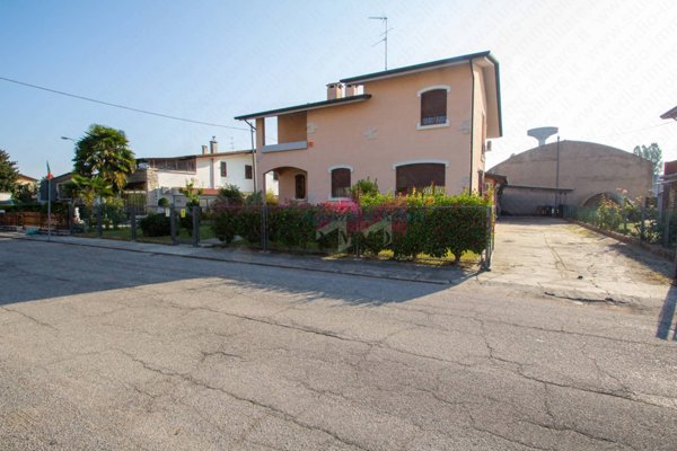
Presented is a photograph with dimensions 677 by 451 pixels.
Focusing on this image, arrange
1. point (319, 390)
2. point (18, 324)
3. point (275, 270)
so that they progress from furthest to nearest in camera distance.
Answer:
point (275, 270) → point (18, 324) → point (319, 390)

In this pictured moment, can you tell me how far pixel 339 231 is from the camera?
34.9ft

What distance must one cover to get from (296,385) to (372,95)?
50.8ft

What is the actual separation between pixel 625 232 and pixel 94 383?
1819cm

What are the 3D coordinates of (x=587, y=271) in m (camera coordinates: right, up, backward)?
(6.18, -1.13, -8.85)

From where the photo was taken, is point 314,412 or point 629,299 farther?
point 629,299

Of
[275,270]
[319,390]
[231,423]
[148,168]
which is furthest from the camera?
[148,168]

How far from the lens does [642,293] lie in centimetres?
664

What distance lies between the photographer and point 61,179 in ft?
133

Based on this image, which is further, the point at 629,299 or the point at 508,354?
the point at 629,299

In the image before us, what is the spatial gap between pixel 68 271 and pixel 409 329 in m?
8.95

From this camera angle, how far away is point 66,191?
30734 millimetres

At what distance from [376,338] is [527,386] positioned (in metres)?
1.68

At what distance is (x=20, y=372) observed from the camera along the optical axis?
3482mm

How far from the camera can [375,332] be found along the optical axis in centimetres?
456

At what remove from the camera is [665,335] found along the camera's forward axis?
4.52 m

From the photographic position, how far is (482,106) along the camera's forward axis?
17000 millimetres

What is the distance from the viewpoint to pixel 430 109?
15367mm

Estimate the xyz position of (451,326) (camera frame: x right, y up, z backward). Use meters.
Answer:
(1.53, -1.36, -4.80)

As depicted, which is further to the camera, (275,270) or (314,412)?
(275,270)

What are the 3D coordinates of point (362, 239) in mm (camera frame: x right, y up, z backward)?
(699, -407, -10273)

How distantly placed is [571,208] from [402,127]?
23.9m

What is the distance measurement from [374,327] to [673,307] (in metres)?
5.07
